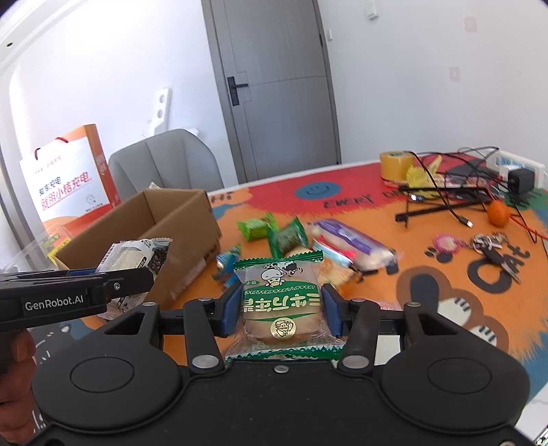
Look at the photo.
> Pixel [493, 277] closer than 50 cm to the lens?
Yes.
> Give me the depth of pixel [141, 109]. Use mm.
Approximately 1644 mm.
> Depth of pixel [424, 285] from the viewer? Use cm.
Approximately 25.3 cm.
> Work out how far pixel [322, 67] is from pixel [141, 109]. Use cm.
Approximately 146.6 cm.
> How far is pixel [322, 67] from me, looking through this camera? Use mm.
Approximately 1718 mm.
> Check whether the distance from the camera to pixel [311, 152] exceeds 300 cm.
No.
